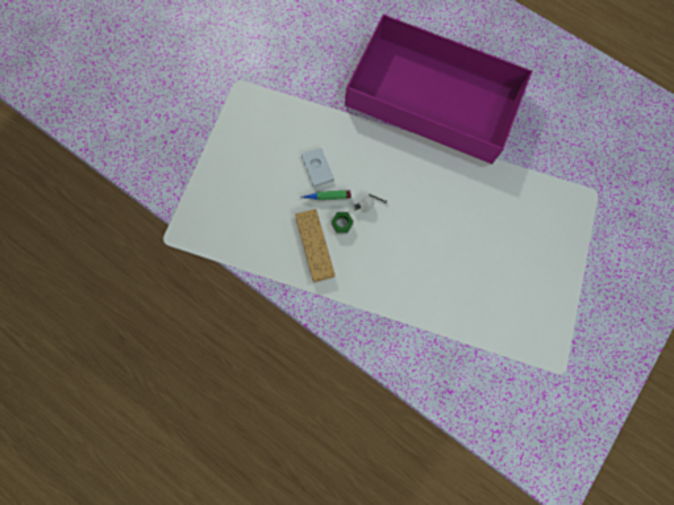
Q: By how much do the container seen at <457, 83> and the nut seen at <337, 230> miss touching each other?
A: 0.19 m.
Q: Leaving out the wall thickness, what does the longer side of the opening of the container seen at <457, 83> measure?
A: 0.28 m.
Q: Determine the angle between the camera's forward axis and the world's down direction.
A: 16 degrees.
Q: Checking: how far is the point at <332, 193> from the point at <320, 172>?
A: 0.05 m.
